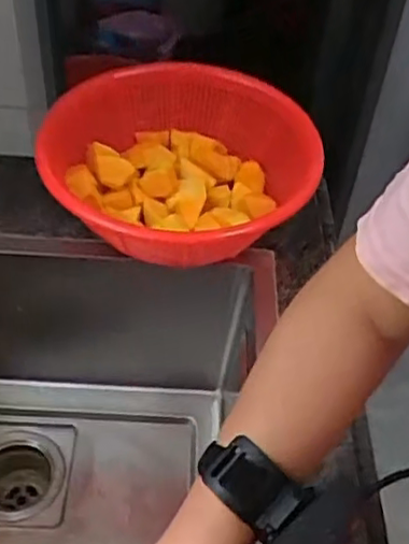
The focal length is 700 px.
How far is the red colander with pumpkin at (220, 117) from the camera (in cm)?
71.8
